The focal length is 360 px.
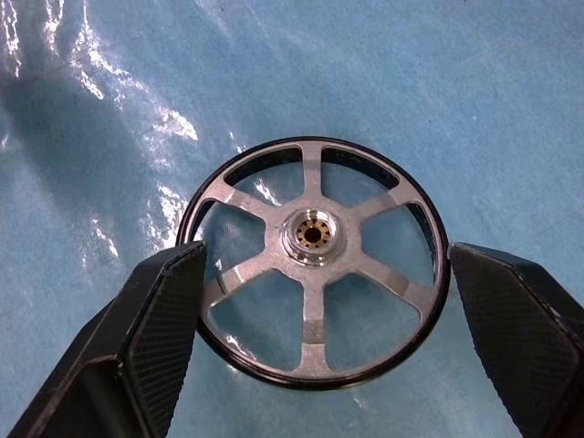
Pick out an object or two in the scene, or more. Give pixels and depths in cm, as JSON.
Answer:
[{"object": "spoked rotor", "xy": [312, 264], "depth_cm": 9.8}]

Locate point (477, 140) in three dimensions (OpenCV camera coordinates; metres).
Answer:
(0.080, -0.033, 0.150)

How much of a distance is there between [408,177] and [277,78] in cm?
7.0

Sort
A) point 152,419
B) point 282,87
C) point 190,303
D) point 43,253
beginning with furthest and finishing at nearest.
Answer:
1. point 282,87
2. point 43,253
3. point 190,303
4. point 152,419

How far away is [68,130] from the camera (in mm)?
140

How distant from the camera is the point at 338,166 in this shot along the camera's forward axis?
0.453ft

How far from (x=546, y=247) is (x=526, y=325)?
9.1 centimetres

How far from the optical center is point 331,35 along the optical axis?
0.159 metres

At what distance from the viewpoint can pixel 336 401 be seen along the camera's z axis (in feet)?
0.368

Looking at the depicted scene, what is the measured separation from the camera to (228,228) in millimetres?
130

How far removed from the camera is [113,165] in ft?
0.449

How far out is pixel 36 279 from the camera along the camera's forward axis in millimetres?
125

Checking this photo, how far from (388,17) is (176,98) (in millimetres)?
103

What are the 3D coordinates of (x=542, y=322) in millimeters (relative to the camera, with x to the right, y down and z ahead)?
(46, 19, 64)

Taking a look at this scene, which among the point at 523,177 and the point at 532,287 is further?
the point at 523,177

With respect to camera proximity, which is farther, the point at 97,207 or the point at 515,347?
the point at 97,207

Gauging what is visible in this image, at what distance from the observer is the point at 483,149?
150 mm

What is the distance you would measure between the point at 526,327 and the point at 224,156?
110mm
